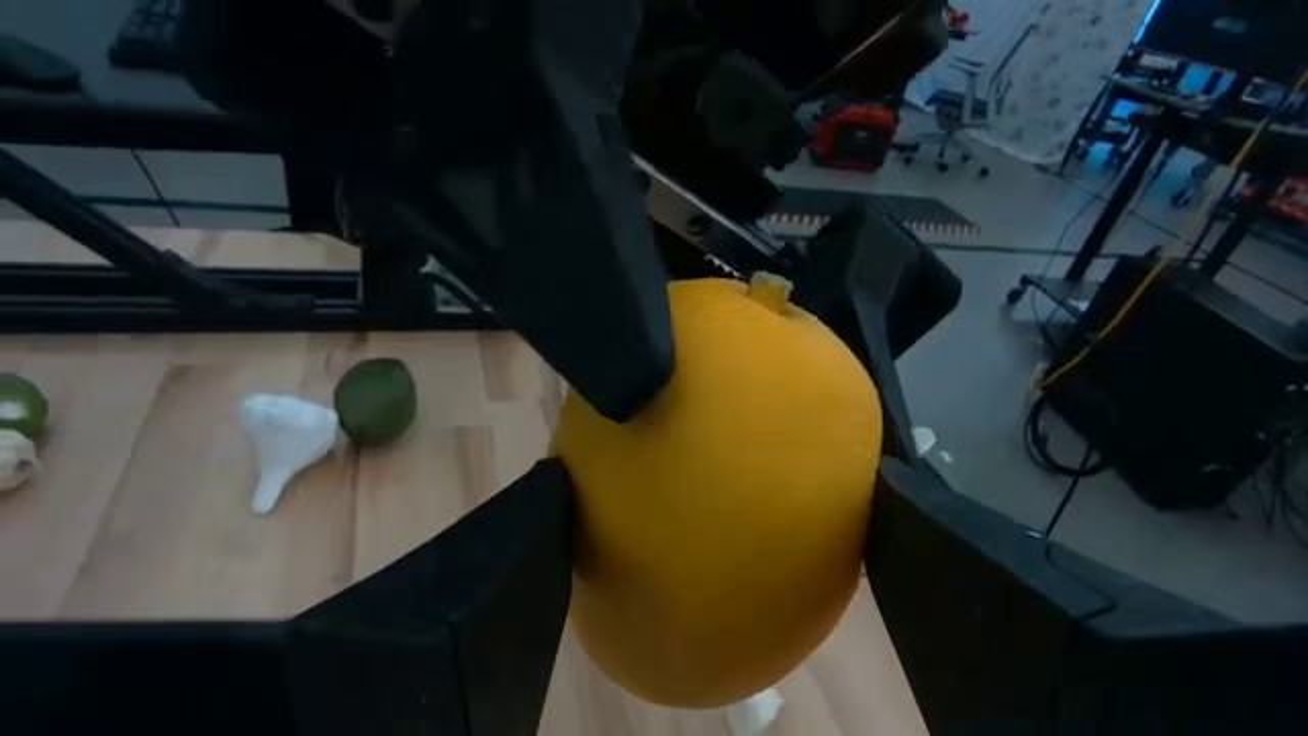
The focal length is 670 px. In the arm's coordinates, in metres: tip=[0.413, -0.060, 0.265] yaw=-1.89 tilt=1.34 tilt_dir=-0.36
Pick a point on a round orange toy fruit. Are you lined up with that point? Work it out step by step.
Round orange toy fruit: pixel (724, 483)
Where the gripper would land if lowered vertically: (725, 485)
Gap right in the picture ≈ -0.005 m
Gap up in the picture ≈ -0.016 m
Picture right, in the arm's axes = (cos(yaw), sin(yaw)) = (cos(-1.89), sin(-1.89)) = (-0.314, -0.949)
Picture up, in the arm's axes = (-sin(yaw), cos(yaw)) = (0.949, -0.314)
Move = gap right × picture right + gap up × picture up = -0.005 × (-0.314, -0.949) + (-0.016) × (0.949, -0.314) = (-0.014, 0.010) m
Goal = tip + move = (0.413, -0.060) + (-0.014, 0.010) = (0.399, -0.050) m
Length of the move = √((-0.014)² + 0.010²) = 0.017 m
Lined up (within 0.02 m)? 0.017 < 0.02, so yes
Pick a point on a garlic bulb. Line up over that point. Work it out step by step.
Garlic bulb: pixel (289, 426)
Where the gripper would land if lowered vertically: (725, 485)
Gap right in the picture ≈ -0.209 m
Gap up in the picture ≈ 0.241 m
Picture right, in the arm's axes = (cos(yaw), sin(yaw)) = (cos(-1.89), sin(-1.89)) = (-0.314, -0.949)
Picture up, in the arm's axes = (-sin(yaw), cos(yaw)) = (0.949, -0.314)
Move = gap right × picture right + gap up × picture up = -0.209 × (-0.314, -0.949) + 0.241 × (0.949, -0.314) = (0.294, 0.123) m
Goal = tip + move = (0.413, -0.060) + (0.294, 0.123) = (0.707, 0.063) m
Length of the move = √(0.294² + 0.123²) = 0.319 m
Lined up already (within 0.02 m)? 0.319 ≥ 0.02, so no
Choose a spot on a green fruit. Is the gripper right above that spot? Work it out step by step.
Green fruit: pixel (375, 397)
Where the gripper would land if lowered vertically: (725, 485)
Gap right in the picture ≈ -0.172 m
Gap up in the picture ≈ 0.284 m
Picture right, in the arm's axes = (cos(yaw), sin(yaw)) = (cos(-1.89), sin(-1.89)) = (-0.314, -0.949)
Picture up, in the arm's axes = (-sin(yaw), cos(yaw)) = (0.949, -0.314)
Move = gap right × picture right + gap up × picture up = -0.172 × (-0.314, -0.949) + 0.284 × (0.949, -0.314) = (0.324, 0.074) m
Goal = tip + move = (0.413, -0.060) + (0.324, 0.074) = (0.737, 0.014) m
Length of the move = √(0.324² + 0.074²) = 0.332 m
Lined up (within 0.02 m)? 0.332 ≥ 0.02, so no
